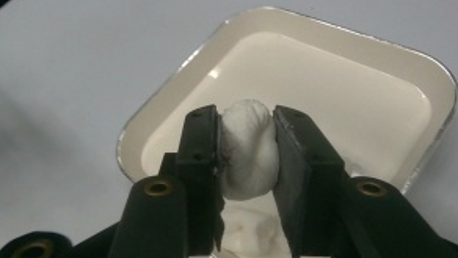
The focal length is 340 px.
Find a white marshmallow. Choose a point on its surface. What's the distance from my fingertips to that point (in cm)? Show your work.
Where the fingertips would meet: at (238, 137), depth ≈ 11.2 cm
White marshmallow: at (250, 150), depth ≈ 9.8 cm
Forward = object depth - fingertip depth = 9.8 - 11.2 = -1.4 cm
Right of the fingertips ≈ 0.2 cm
Down from the fingertips ≈ 0.3 cm
Distance = √(forward² + right² + down²) = √((-1.4)² + 0.2² + 0.3²) = 1.4 cm
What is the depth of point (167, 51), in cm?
27.5
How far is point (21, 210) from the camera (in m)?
0.232
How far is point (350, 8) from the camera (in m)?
0.239
